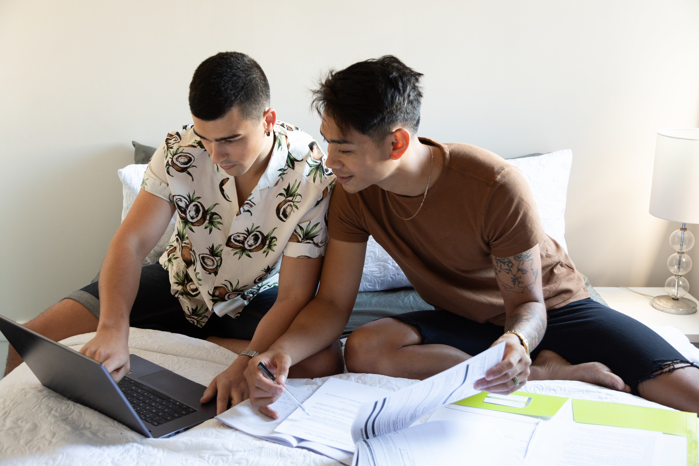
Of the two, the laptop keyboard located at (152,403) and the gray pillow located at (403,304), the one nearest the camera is the laptop keyboard.
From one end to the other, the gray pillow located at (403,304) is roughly 2.2 ft.
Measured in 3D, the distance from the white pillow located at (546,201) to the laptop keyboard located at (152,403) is 4.4 ft.
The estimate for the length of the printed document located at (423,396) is 0.9 ft.
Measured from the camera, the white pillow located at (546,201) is 7.5 ft away.
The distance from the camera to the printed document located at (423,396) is 4.1 ft.
